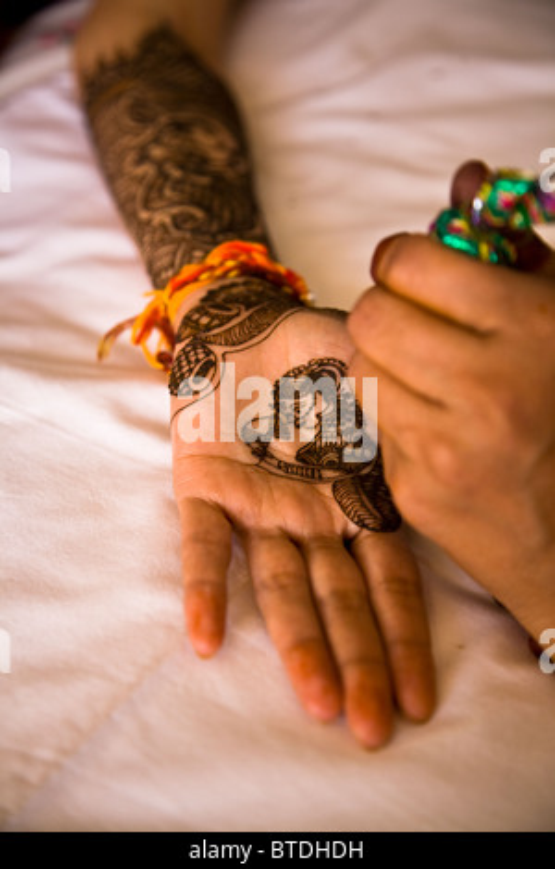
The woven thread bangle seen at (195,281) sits 0.371 meters from the camera.
